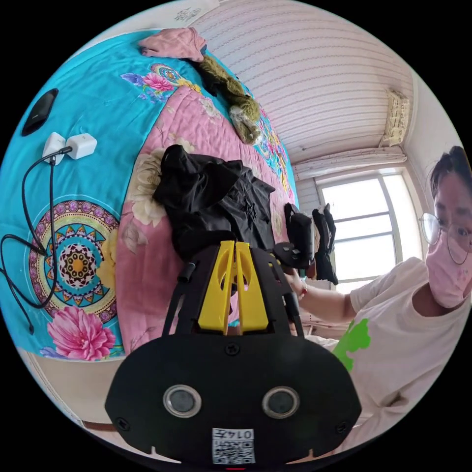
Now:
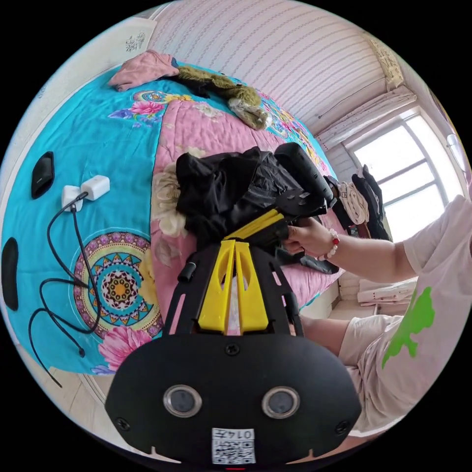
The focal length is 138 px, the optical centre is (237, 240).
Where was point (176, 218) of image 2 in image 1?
[151, 205]
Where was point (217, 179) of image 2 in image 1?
[199, 181]
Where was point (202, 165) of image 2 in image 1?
[190, 162]
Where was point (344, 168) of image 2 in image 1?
[308, 200]
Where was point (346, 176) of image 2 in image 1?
[308, 208]
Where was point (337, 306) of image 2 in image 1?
hidden
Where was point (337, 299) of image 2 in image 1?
hidden
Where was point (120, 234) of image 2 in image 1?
[91, 205]
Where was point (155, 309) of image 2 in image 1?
[110, 294]
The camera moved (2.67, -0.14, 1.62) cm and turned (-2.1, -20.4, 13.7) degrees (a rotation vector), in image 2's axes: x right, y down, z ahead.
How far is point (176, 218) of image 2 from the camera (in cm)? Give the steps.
In image 1: (151, 205)
Lens distortion: too large to triangulate
Depth ≈ 22.2 cm
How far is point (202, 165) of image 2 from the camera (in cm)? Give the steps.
In image 1: (190, 162)
Lens distortion: too large to triangulate
Depth ≈ 23.3 cm
